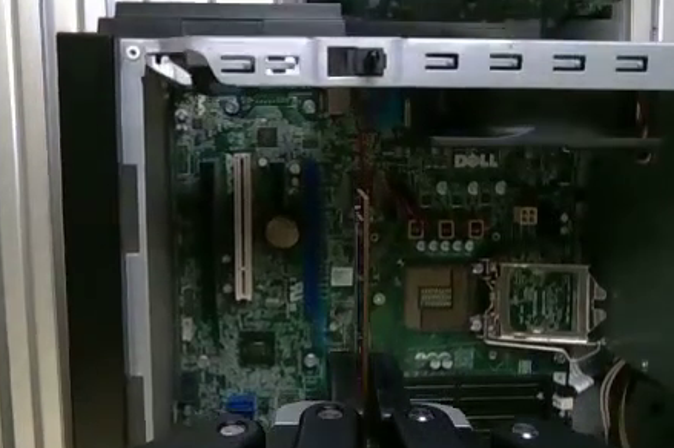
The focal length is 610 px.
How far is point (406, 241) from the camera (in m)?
0.370
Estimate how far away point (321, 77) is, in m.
0.204
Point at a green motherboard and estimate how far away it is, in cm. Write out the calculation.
Pixel: (272, 164)
Edge pixels: (176, 257), (578, 251)
Span in pixels = √((578 − 176)² + (257 − 251)²) = 402 px
Real span ≈ 24.6 cm
Distance = focal length × real span ÷ span in pixels = 610 × 24.6 ÷ 402 = 37.3 cm
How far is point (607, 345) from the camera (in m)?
0.351
